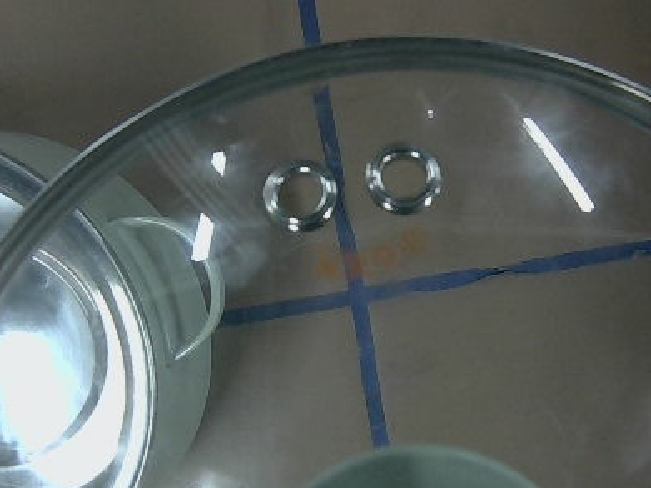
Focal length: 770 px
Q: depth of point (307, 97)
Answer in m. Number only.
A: 0.434
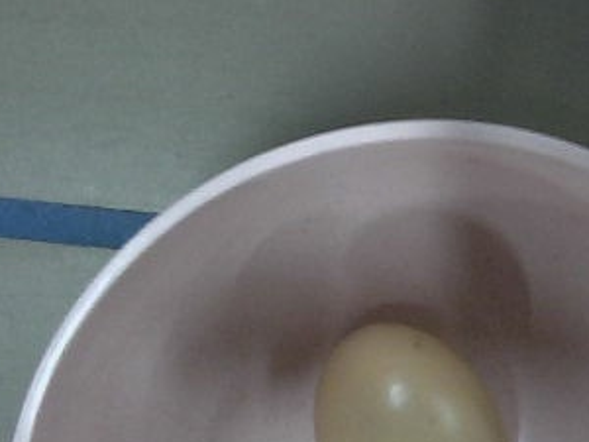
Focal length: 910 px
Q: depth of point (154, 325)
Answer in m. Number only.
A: 0.196
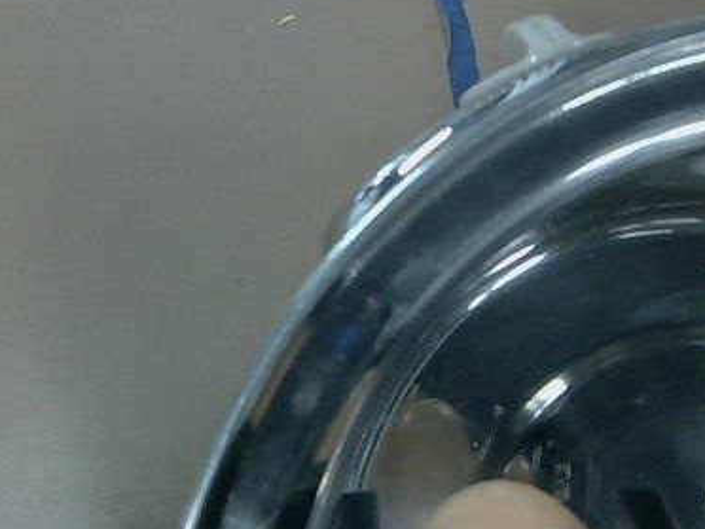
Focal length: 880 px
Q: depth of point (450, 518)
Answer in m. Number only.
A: 0.143
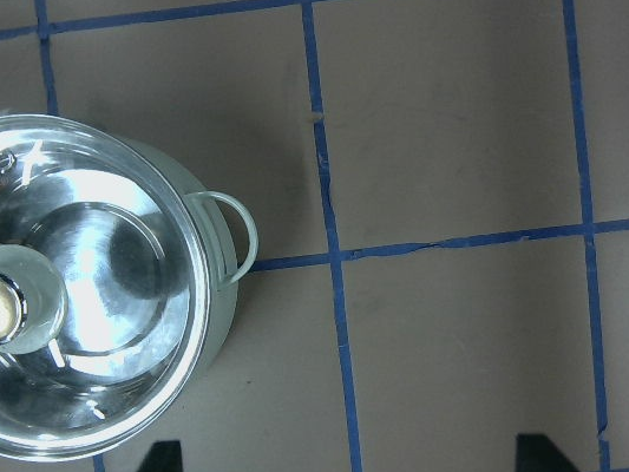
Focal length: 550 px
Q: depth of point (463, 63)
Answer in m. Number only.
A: 0.500
